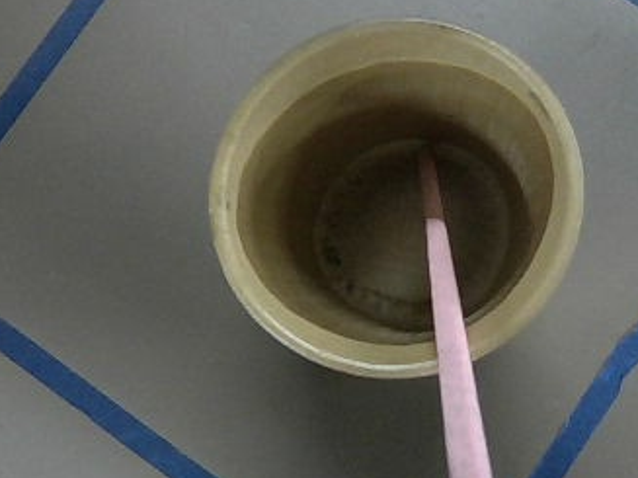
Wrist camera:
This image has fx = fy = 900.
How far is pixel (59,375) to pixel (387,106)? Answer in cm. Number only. 16.8
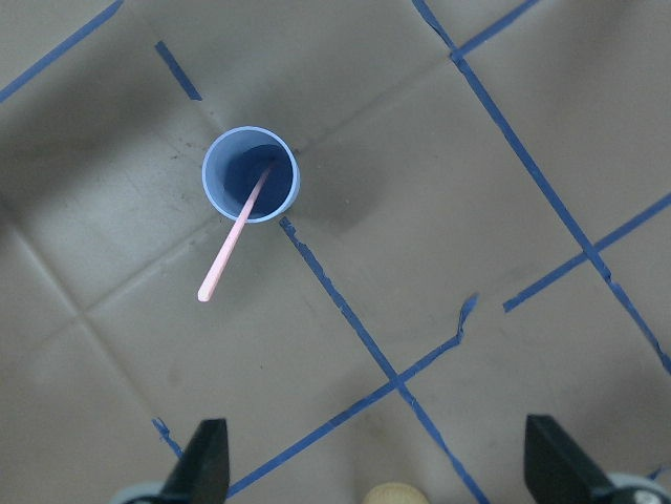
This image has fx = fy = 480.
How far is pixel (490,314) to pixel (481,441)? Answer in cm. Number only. 13.6
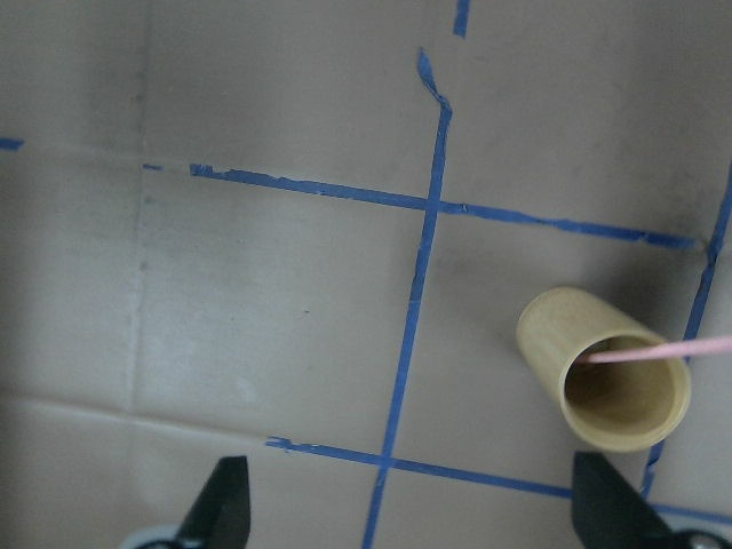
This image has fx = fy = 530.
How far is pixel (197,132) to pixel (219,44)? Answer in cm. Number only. 7.4
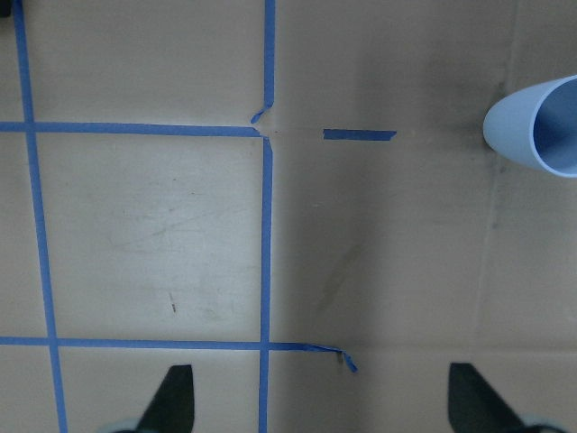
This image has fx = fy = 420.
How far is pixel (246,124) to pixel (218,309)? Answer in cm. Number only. 20.5
